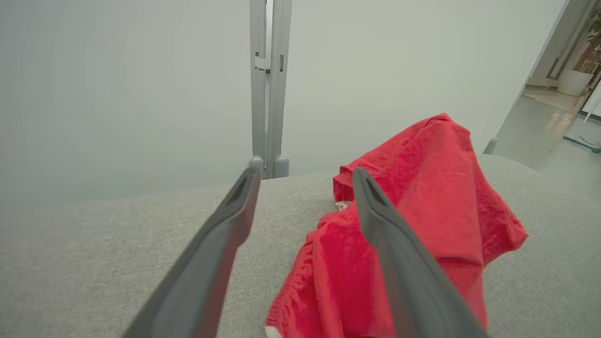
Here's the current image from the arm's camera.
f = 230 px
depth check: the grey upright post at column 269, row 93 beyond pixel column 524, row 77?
no

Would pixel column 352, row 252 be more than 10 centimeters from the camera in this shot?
yes

